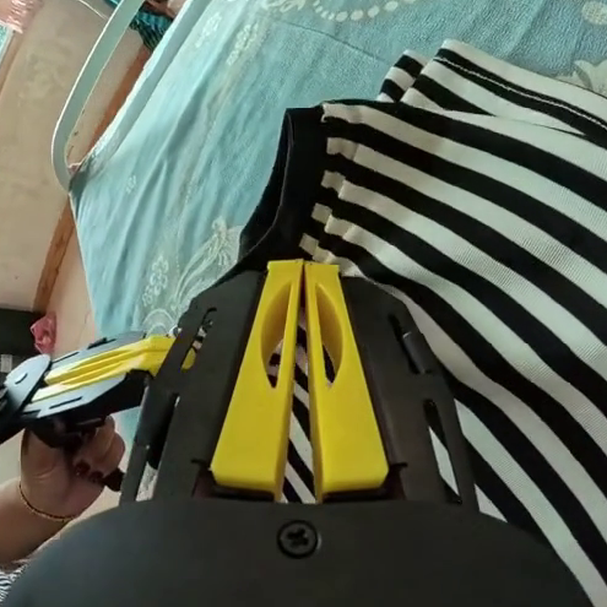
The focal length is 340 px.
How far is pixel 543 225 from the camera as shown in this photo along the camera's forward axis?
0.139m

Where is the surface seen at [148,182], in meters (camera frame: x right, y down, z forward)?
(-0.218, -0.167, 0.433)

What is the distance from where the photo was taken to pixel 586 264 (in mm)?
126

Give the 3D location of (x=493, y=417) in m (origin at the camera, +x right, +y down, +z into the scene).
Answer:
(0.095, 0.059, 0.154)

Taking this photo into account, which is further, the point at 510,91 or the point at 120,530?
the point at 510,91

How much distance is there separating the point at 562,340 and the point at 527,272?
0.036 m

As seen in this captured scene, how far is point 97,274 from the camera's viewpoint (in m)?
0.511

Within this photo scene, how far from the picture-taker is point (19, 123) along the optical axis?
2063mm

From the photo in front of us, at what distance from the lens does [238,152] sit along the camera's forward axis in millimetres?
318

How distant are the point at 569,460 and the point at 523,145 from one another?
0.158m

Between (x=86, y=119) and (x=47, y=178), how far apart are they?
2.464 ft

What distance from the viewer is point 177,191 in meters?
0.380

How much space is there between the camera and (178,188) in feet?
1.244

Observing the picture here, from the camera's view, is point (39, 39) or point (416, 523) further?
point (39, 39)

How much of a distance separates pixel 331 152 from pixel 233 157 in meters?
0.155

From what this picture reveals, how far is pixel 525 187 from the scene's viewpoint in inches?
5.66

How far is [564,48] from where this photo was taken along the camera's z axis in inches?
5.45

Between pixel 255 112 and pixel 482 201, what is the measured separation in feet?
0.827

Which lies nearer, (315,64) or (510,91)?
(510,91)

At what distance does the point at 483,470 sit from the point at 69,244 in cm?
402.2

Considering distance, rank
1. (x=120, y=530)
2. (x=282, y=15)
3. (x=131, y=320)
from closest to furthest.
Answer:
(x=120, y=530) < (x=282, y=15) < (x=131, y=320)

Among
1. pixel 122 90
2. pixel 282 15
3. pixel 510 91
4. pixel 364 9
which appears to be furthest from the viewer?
pixel 122 90

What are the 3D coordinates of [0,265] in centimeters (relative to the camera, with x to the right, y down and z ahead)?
(-324.2, -33.2, 280.1)
